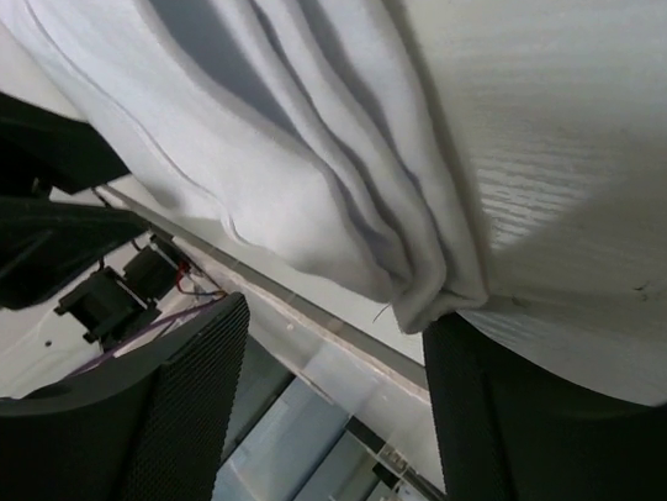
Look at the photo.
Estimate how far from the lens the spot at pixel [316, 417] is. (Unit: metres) Approximately 4.323 metres
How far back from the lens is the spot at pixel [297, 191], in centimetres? Approximately 10.8 centimetres
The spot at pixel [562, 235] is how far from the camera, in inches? Approximately 3.1 inches
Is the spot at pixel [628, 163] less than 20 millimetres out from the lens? No
